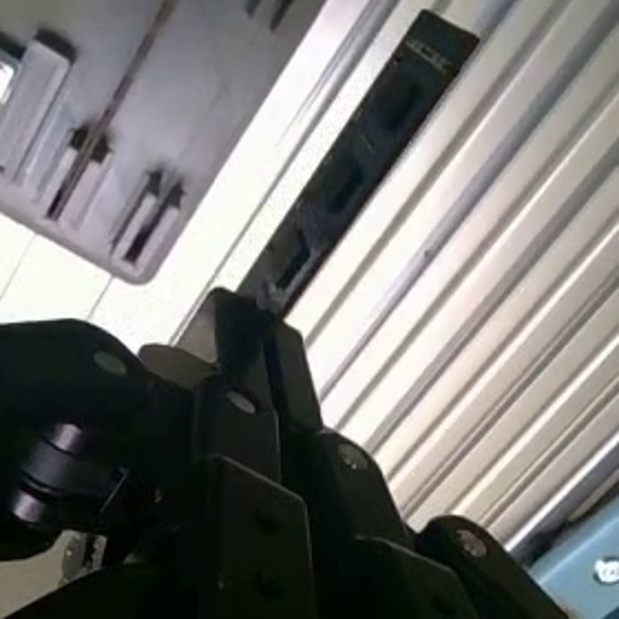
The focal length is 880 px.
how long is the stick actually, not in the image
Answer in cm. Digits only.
5.5
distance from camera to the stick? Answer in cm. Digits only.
14.3
